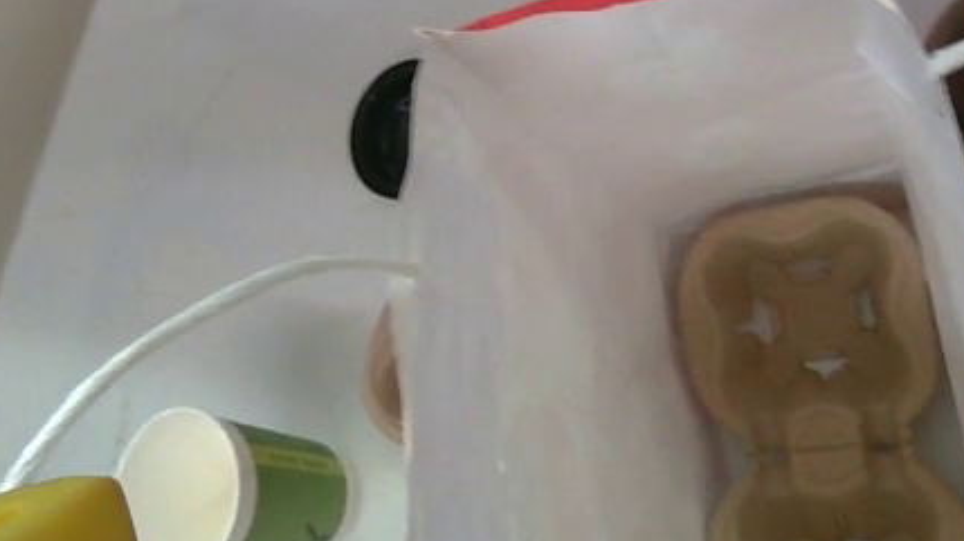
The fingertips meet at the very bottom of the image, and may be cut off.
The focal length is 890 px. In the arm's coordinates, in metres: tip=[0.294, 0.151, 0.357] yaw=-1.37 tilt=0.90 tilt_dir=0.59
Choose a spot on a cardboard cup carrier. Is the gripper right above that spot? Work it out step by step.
Cardboard cup carrier: at (832, 456)
Spot straight below the gripper: (896, 526)
Error right in the image ≈ -0.021 m
Error up in the image ≈ 0.028 m
Image right, in the arm's axes = (cos(yaw), sin(yaw)) = (cos(-1.37), sin(-1.37)) = (0.199, -0.980)
Image up, in the arm's axes = (-sin(yaw), cos(yaw)) = (0.980, 0.199)
Move = error right × image right + error up × image up = -0.021 × (0.199, -0.980) + 0.028 × (0.980, 0.199) = (0.023, 0.026) m
Goal = tip + move = (0.294, 0.151) + (0.023, 0.026) = (0.317, 0.177) m
Length of the move = √(0.023² + 0.026²) = 0.035 m
Lined up (within 0.02 m)? 0.035 ≥ 0.02, so no
